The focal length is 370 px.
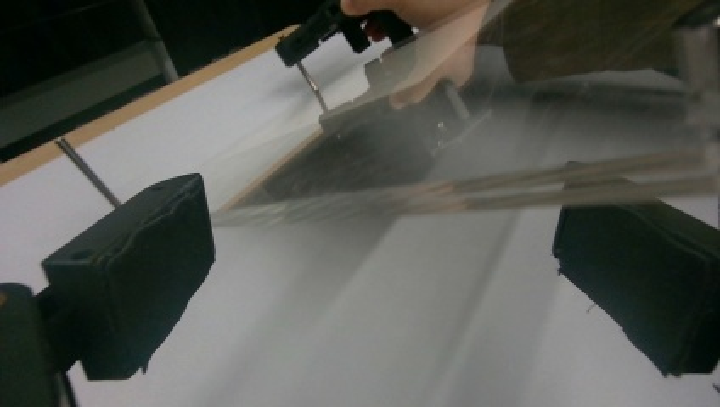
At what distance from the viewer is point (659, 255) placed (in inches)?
2.59

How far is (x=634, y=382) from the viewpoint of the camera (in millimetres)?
157

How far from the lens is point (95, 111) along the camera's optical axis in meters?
1.597

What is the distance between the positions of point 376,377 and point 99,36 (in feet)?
7.288

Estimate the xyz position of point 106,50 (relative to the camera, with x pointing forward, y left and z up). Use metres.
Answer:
(1.806, 1.256, 0.762)

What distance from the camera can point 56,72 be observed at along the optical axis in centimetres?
169.1

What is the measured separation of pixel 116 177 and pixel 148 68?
66.47 inches

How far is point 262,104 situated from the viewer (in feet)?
1.306

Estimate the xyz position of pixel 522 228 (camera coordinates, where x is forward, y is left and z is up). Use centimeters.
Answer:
(22.8, -10.0, -1.5)

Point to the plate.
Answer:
(544, 182)

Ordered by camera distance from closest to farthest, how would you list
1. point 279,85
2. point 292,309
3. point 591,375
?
point 591,375
point 292,309
point 279,85

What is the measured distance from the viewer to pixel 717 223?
21.5 centimetres

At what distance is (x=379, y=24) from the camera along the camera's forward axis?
13.27 inches

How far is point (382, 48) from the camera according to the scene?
0.483m

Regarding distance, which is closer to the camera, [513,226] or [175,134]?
[513,226]

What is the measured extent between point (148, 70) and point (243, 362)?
1910 mm

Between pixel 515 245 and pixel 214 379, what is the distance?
0.584ft

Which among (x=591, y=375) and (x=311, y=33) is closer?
(x=591, y=375)
